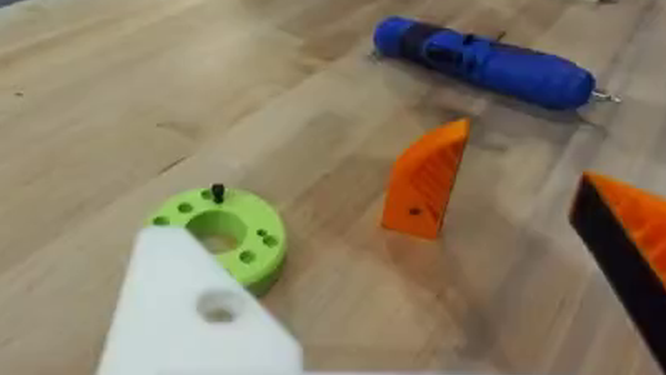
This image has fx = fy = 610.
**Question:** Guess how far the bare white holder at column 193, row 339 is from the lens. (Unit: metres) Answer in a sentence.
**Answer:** Relative to the camera, the bare white holder at column 193, row 339 sits at a depth of 0.102 m.

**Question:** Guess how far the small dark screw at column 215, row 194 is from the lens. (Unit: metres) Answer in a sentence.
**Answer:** Relative to the camera, the small dark screw at column 215, row 194 sits at a depth of 0.391 m.

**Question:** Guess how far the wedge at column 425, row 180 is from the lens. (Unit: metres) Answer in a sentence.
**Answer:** Relative to the camera, the wedge at column 425, row 180 sits at a depth of 0.386 m.

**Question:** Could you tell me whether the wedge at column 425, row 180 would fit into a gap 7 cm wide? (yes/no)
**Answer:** yes

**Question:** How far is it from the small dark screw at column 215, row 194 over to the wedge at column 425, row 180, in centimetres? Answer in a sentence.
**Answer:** The small dark screw at column 215, row 194 and the wedge at column 425, row 180 are 13.5 cm apart.

